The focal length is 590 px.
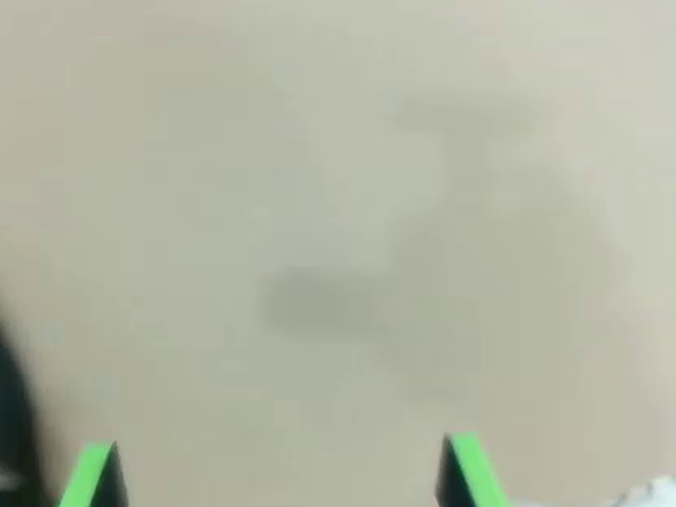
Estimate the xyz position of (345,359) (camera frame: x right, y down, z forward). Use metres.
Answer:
(0.005, 0.062, 0.343)

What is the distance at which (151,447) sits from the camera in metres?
0.348

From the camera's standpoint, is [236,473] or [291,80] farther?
[236,473]

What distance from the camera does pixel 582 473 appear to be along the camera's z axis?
0.352m

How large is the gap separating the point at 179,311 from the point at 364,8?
0.681ft

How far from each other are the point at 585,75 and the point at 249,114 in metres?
0.202

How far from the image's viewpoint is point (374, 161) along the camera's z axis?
33.1 cm

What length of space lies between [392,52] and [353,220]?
0.099 metres

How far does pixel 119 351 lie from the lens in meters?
0.341

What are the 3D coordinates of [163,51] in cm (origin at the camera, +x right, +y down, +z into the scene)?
(-10.0, -12.0, 32.4)

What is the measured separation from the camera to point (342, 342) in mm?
341

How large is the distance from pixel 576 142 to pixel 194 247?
0.768 feet

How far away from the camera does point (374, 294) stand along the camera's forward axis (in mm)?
339

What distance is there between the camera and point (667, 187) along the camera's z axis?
33.2cm

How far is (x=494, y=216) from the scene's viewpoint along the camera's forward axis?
33.4 cm

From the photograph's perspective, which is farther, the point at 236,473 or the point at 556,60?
the point at 236,473

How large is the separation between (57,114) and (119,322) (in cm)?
13.5

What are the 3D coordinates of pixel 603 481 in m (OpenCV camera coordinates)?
(0.184, 0.151, 0.353)

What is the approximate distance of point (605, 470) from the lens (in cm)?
35.2

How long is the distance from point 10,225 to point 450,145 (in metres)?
0.274
